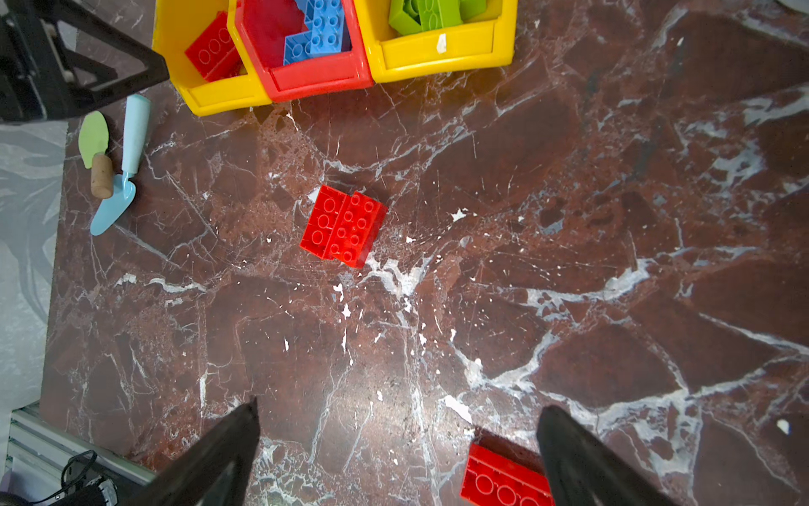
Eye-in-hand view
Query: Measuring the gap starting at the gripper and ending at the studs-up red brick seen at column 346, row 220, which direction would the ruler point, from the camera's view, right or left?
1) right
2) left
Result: 2
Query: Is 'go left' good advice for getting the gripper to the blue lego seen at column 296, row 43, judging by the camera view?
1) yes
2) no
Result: 1
